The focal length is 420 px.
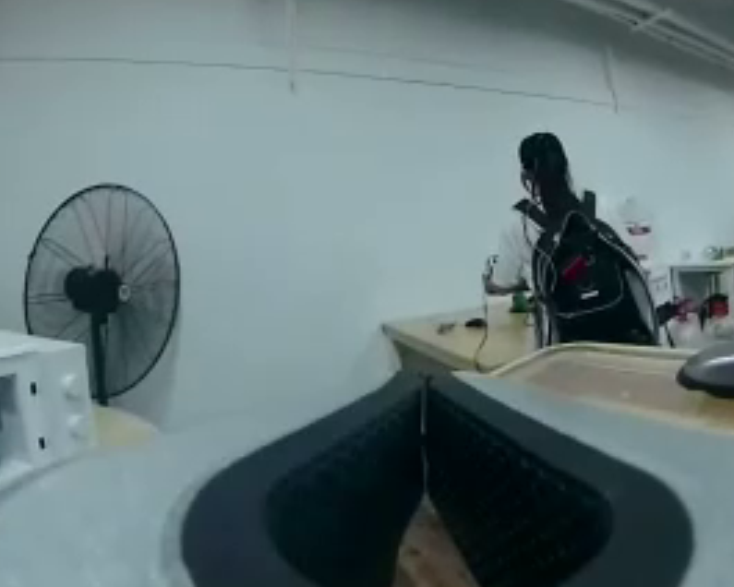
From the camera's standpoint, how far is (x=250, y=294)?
2.09m

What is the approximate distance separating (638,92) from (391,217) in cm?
261.9

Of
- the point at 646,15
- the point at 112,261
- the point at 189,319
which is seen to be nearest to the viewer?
the point at 112,261

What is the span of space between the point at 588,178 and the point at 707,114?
226.8cm

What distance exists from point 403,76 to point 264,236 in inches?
47.93

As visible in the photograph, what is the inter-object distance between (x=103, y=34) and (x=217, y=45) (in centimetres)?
58.5

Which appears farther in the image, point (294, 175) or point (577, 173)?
point (577, 173)

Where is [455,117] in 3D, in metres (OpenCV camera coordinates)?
(0.533, -1.058, 2.343)

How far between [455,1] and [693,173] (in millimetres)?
2931

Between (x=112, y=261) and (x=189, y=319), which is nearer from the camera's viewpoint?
(x=112, y=261)

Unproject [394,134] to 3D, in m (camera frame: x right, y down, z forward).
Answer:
(0.145, -0.887, 2.228)

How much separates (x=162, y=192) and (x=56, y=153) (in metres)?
0.54

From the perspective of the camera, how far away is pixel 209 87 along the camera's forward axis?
6.165ft

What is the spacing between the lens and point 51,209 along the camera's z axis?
1720 mm

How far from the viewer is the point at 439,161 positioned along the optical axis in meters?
2.34

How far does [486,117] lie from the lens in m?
2.41

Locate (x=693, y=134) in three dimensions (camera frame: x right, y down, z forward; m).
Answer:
(3.256, -1.413, 3.205)

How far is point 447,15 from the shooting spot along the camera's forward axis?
2220 mm

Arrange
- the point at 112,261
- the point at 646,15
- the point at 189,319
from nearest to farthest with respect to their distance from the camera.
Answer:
the point at 112,261, the point at 189,319, the point at 646,15

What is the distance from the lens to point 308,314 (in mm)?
2197

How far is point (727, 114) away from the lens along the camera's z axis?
346.0cm

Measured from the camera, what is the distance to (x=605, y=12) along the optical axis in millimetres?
2221

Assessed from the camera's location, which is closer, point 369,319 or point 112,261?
point 112,261
